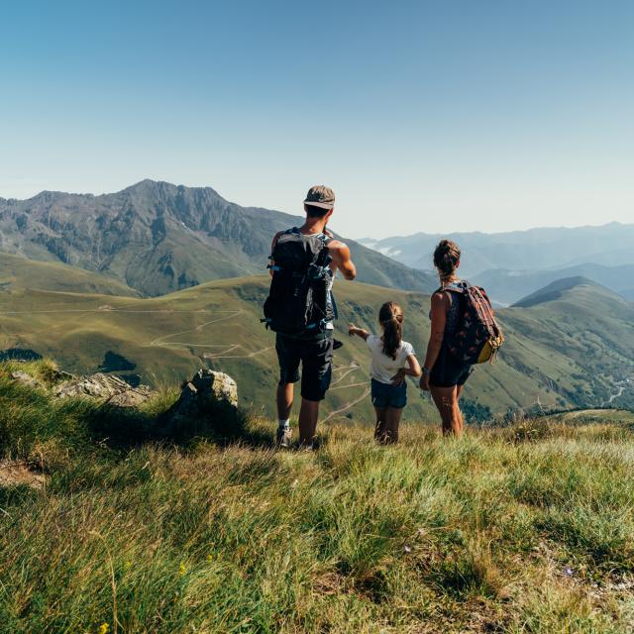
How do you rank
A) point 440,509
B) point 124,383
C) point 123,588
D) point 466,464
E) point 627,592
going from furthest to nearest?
point 124,383
point 466,464
point 440,509
point 627,592
point 123,588

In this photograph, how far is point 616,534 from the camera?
340 centimetres

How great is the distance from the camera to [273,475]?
14.0 feet

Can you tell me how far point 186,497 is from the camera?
3424mm

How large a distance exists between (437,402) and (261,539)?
5031 mm

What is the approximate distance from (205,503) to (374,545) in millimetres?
1390

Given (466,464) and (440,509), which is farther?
(466,464)

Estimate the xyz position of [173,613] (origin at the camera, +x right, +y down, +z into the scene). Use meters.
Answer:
(-0.75, 1.55, 2.10)

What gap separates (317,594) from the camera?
2.64 meters

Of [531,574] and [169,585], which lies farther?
[531,574]

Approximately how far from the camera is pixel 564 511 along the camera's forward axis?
3.79 m

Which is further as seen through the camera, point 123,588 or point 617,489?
point 617,489

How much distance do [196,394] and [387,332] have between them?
3.66 m

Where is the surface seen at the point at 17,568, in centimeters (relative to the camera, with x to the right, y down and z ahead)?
(-163, 137, 219)

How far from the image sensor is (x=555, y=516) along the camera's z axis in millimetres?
3686

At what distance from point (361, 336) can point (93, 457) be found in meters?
4.68

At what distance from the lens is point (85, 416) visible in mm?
5836

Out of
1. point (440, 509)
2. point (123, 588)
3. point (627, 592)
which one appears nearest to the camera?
point (123, 588)

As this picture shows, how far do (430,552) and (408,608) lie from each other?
2.08 ft

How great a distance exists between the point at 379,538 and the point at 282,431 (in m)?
3.99

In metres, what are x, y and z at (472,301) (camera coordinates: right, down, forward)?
(2.53, -0.25, 6.58)

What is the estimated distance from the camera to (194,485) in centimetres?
370

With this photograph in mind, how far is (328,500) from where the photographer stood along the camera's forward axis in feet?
12.0
